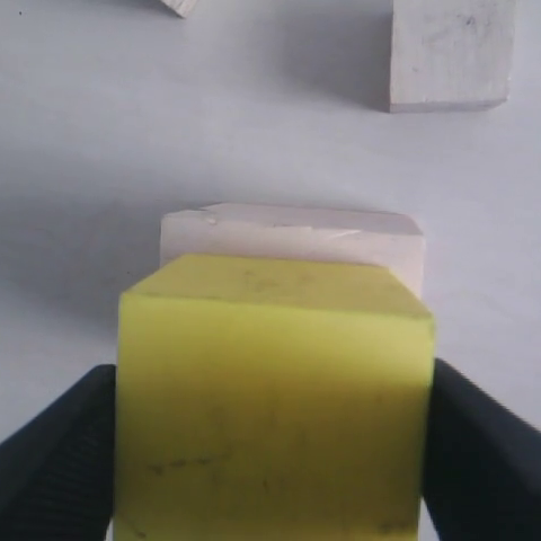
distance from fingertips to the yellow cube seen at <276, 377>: 2.2 centimeters.
